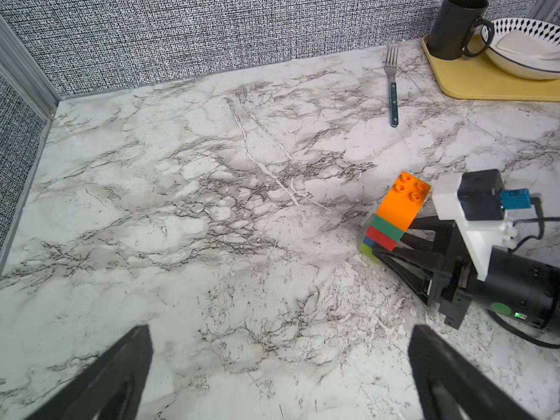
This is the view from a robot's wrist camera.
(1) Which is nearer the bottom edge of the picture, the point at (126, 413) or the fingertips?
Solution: The point at (126, 413) is nearer the bottom of the picture than the fingertips.
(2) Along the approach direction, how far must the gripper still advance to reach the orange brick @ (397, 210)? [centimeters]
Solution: It's 15.5 cm.
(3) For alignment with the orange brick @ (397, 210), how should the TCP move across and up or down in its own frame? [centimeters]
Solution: It's 11.7 cm right and 4.6 cm down in the gripper's frame.
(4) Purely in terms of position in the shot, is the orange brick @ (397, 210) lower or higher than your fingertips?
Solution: In the shot, the orange brick @ (397, 210) appears higher than the fingertips.
